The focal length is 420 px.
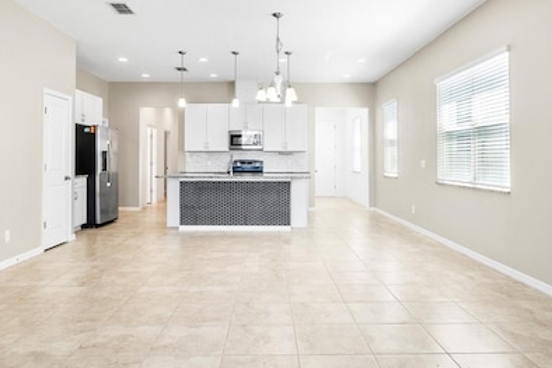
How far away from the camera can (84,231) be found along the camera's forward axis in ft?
22.7

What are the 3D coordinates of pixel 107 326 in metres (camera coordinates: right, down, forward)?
(-1.16, 0.97, 3.00)

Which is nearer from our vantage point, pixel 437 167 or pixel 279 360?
pixel 279 360

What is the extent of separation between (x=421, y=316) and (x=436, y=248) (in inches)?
99.5

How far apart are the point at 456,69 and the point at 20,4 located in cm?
512

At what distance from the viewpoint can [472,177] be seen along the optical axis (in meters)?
4.89

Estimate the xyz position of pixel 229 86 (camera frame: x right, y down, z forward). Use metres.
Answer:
(-1.03, -2.17, 9.15)

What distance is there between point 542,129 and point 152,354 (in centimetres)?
354

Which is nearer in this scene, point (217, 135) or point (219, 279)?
point (219, 279)

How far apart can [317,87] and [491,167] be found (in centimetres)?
531

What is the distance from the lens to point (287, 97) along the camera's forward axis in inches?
218

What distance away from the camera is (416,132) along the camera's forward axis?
6.62m

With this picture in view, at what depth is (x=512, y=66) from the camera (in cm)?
401

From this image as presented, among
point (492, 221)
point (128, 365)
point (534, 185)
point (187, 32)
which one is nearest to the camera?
point (128, 365)

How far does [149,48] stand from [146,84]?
2.92 m

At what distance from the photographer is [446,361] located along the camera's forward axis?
2476mm

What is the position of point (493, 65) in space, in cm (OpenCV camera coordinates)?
(231, -127, 437)

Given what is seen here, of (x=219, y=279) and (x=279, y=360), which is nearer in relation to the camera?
(x=279, y=360)

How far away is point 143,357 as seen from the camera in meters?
2.54

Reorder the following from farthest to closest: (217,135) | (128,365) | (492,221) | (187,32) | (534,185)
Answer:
(217,135) > (187,32) > (492,221) > (534,185) > (128,365)

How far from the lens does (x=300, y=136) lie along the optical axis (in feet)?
27.8

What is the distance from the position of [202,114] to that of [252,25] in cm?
349

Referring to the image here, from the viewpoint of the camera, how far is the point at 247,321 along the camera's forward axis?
122 inches
